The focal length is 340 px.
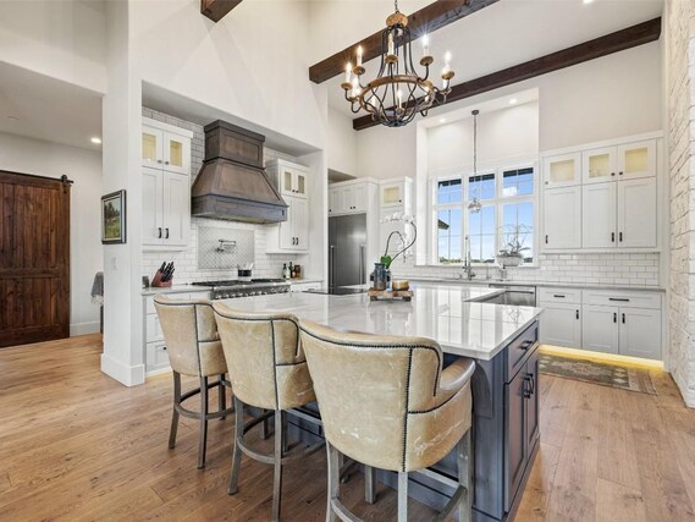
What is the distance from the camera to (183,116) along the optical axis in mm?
4156

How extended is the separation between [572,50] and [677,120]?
6.66 feet

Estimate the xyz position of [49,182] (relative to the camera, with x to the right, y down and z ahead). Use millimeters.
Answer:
(-4472, -1172, 5070)

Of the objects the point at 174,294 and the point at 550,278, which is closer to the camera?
the point at 174,294

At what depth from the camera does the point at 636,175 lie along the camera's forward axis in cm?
412

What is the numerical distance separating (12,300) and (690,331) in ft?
25.1

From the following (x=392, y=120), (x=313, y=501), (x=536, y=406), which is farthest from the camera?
(x=392, y=120)

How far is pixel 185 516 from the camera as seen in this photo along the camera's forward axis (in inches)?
61.6

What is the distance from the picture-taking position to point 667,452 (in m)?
2.13

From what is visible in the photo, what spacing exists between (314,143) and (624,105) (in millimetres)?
4136

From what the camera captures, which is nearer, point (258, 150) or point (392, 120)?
point (392, 120)

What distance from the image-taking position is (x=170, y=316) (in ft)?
6.40

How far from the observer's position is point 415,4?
3.84 m

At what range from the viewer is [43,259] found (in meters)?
4.98

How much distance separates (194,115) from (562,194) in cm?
484

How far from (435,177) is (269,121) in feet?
10.5

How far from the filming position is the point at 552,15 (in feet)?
13.4

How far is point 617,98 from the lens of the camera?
4441 mm

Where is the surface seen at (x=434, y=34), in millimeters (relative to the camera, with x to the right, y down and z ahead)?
(1139, -2976, 4504)

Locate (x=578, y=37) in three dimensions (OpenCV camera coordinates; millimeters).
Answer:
(2989, -2898, 4451)

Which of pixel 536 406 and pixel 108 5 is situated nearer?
pixel 536 406

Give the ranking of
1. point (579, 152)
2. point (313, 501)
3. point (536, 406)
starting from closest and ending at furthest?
point (313, 501) < point (536, 406) < point (579, 152)

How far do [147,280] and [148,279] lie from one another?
0.29ft
